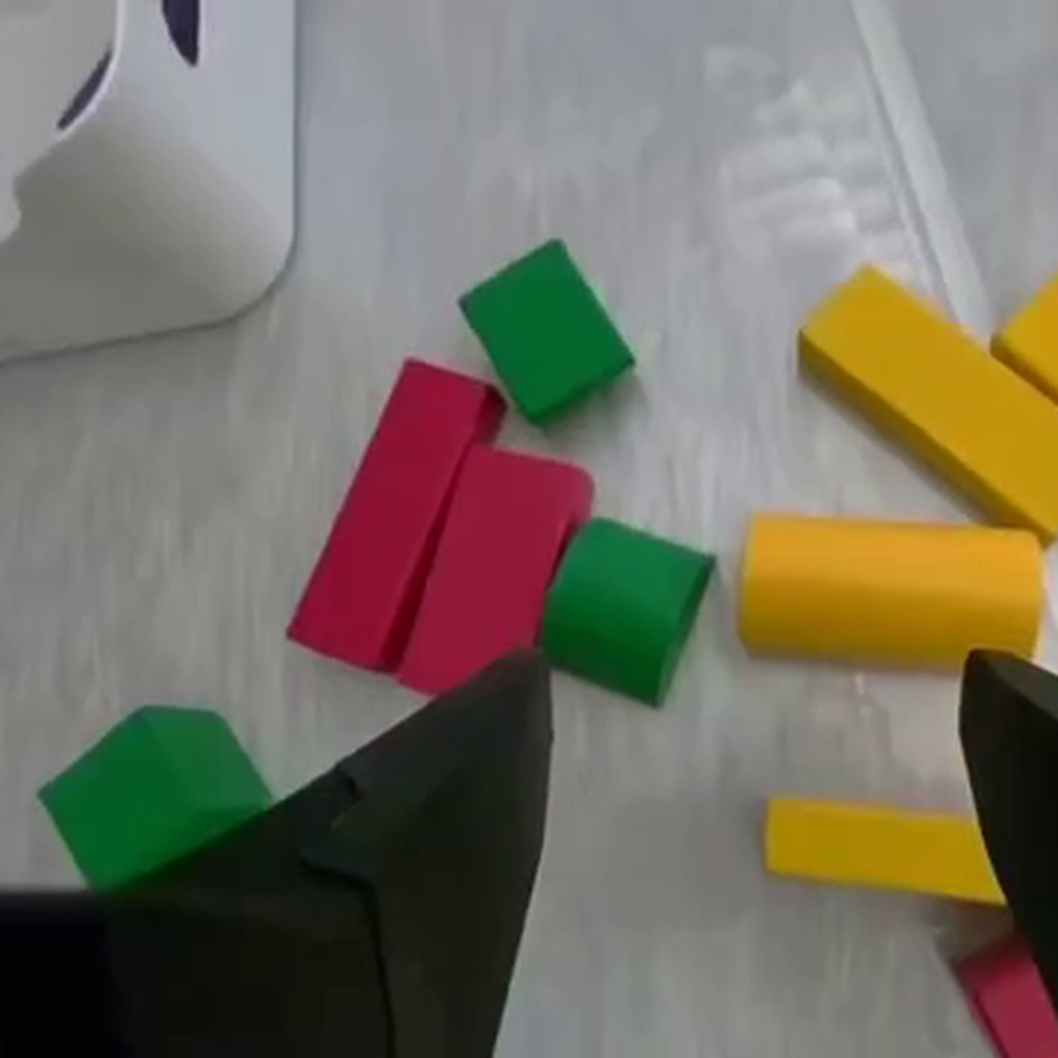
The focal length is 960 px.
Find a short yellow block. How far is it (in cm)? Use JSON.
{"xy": [889, 589], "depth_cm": 19.4}
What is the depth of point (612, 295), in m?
0.253
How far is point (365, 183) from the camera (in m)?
0.275
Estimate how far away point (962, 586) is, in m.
0.192
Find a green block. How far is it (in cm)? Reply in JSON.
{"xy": [624, 612], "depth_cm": 20.9}
